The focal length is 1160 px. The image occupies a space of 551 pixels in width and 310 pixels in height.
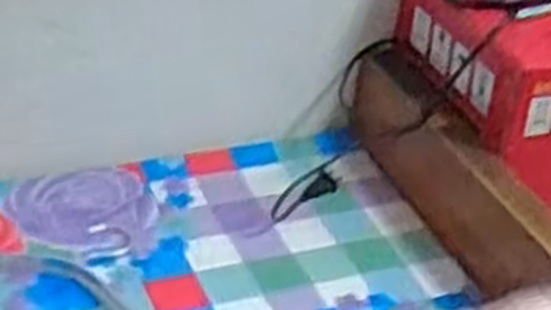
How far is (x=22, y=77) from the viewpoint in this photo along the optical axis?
119.5cm

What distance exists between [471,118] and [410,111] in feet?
0.27

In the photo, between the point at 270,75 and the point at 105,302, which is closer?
the point at 105,302

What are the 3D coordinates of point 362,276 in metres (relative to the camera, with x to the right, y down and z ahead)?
(0.089, 0.124, 1.193)

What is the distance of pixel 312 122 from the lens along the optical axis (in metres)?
1.34

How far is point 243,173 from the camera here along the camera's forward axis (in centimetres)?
131.0

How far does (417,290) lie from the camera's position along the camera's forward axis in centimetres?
117.9

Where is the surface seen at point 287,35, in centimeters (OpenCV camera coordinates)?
(1.3, -13.4, 128.6)

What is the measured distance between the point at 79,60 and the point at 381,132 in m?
0.35

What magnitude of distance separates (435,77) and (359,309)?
0.28m

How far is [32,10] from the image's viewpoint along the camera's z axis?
3.834ft

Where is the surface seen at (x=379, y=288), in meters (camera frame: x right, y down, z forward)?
(0.105, 0.135, 1.178)

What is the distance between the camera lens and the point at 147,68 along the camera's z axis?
1244mm

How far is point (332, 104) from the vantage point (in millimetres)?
1338

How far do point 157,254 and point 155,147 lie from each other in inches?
5.81

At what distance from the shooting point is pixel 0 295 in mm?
1107

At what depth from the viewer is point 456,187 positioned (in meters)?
1.20

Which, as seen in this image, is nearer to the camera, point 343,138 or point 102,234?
point 102,234

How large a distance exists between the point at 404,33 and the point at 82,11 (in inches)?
14.35

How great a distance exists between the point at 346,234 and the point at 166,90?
25.0cm

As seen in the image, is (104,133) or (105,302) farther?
(104,133)
